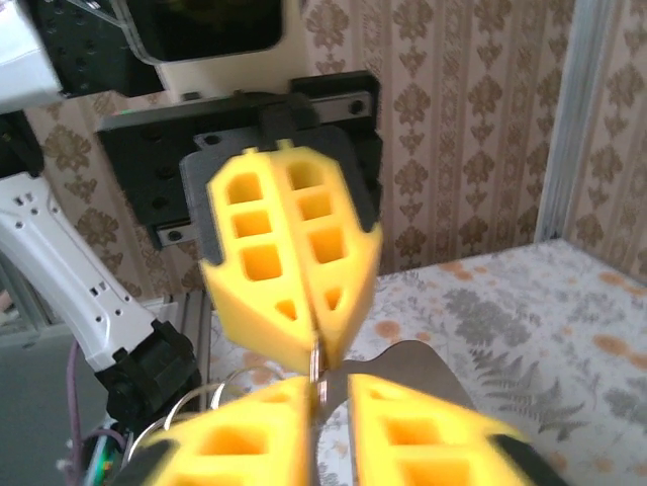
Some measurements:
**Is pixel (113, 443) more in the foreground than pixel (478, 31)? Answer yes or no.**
yes

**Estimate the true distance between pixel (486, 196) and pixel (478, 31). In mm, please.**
Close to 310 millimetres.

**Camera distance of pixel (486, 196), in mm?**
Estimated at 811 millimetres.

